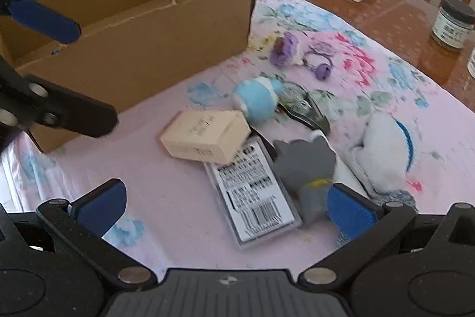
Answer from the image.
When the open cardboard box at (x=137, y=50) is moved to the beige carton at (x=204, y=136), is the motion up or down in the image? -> Down
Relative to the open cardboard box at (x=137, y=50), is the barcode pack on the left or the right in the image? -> Right
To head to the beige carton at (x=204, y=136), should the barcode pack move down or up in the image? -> Up
